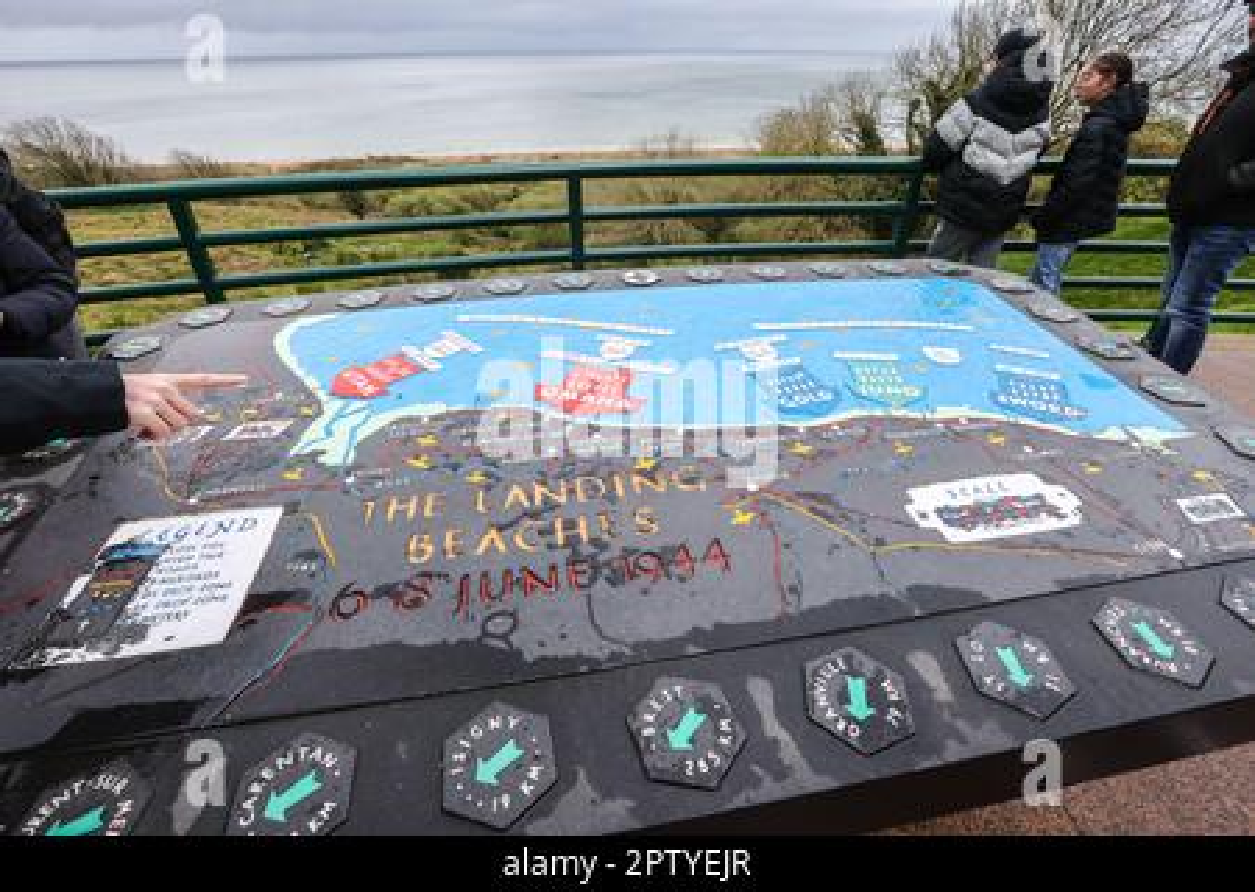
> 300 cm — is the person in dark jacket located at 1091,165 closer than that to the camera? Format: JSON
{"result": false}
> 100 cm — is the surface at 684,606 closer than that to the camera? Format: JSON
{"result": false}
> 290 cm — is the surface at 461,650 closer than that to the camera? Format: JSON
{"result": true}
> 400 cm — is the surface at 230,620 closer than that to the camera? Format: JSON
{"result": true}
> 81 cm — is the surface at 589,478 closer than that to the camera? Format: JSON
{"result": false}
